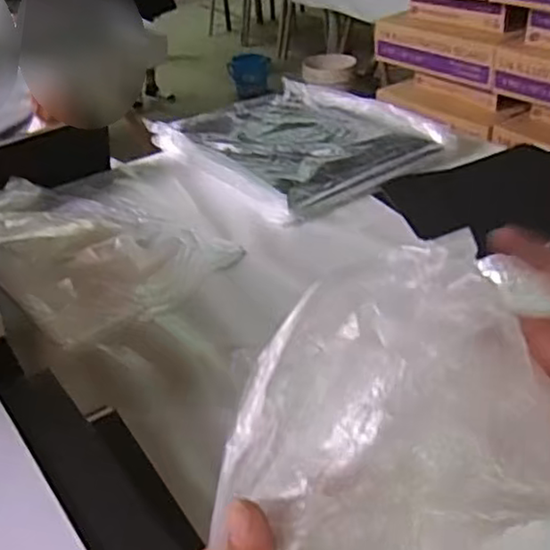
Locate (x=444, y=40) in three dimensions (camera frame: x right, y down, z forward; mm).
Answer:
(517, -716, 2030)

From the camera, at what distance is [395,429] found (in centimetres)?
21.1

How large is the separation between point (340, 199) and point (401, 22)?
122.9 centimetres

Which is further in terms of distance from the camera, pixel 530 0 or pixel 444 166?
pixel 530 0

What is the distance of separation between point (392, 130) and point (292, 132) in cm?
20.8

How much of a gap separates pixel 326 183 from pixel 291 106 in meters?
0.364

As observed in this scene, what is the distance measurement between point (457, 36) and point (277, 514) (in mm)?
2004

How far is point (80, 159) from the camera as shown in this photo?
1307 millimetres

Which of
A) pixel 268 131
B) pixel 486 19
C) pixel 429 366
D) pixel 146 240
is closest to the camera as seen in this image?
pixel 429 366

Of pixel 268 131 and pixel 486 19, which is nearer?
pixel 268 131

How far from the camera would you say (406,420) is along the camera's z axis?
0.693ft

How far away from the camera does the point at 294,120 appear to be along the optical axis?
1440 millimetres

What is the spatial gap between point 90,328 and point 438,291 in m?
0.806

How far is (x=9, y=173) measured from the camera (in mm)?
1208

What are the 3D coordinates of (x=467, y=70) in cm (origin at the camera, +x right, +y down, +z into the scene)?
(57.8, -61.2, 199.2)

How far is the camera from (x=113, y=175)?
1340 millimetres

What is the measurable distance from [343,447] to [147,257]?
2.840 feet

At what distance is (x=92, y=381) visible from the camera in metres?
0.886

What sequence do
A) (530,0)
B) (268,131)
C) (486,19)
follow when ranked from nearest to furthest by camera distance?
(268,131)
(530,0)
(486,19)

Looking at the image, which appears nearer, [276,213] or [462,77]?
[276,213]

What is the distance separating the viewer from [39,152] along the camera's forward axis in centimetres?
124.3

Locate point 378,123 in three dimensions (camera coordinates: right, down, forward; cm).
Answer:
(21.1, -31.0, 135.5)

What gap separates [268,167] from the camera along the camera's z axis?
1.252m
